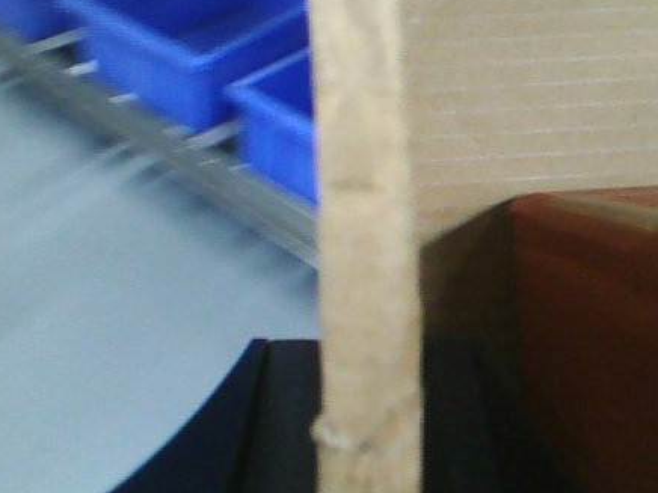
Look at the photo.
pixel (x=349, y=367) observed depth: 7.4 cm
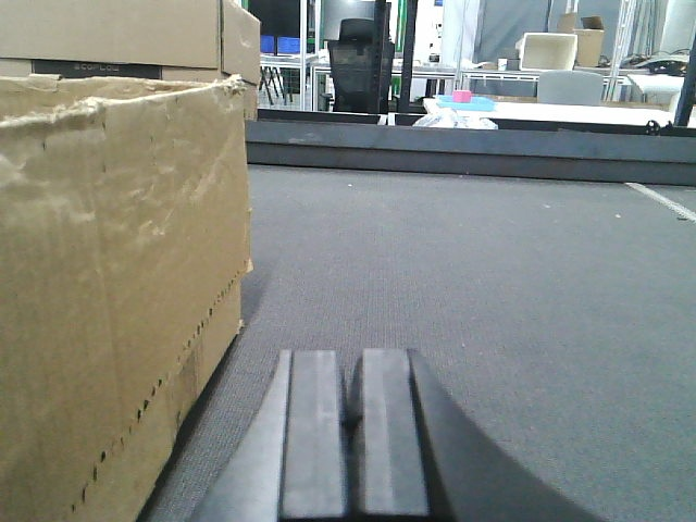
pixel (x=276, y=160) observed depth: 128.7 cm
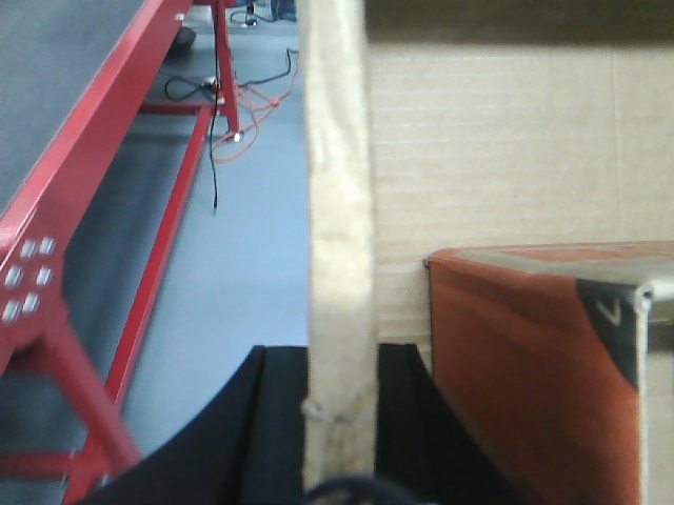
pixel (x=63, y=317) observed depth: 74.7 cm
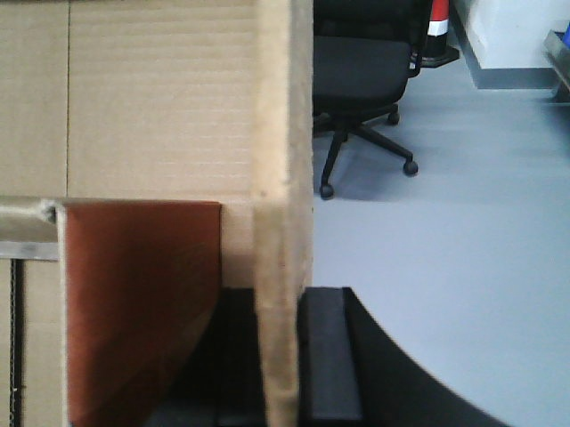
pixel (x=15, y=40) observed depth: 28.8 cm
